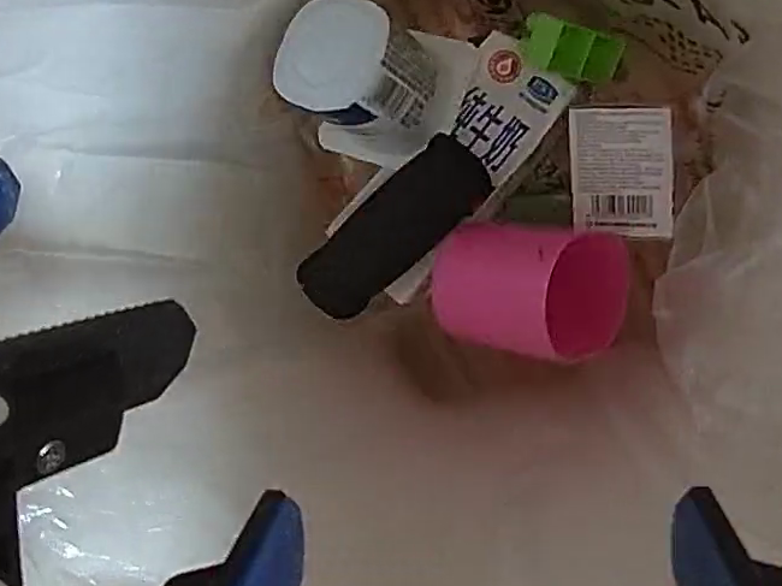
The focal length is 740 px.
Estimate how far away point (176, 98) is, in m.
0.23
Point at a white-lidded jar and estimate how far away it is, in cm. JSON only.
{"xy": [329, 51], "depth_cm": 25.5}
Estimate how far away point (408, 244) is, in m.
0.30
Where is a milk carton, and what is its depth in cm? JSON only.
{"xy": [502, 113], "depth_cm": 29.8}
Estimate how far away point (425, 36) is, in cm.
29.6
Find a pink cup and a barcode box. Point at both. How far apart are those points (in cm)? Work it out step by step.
Pink cup: pixel (531, 295), depth ≈ 27.5 cm
Barcode box: pixel (622, 165), depth ≈ 29.2 cm
Offset in the image plane ≈ 6.6 cm
Depth offset = 29.2 − 27.5 = 1.7 cm
Straight-line distance = √(offset in the image plane² + depth offset²) = √(6.6² + 1.7²) = 6.8 cm
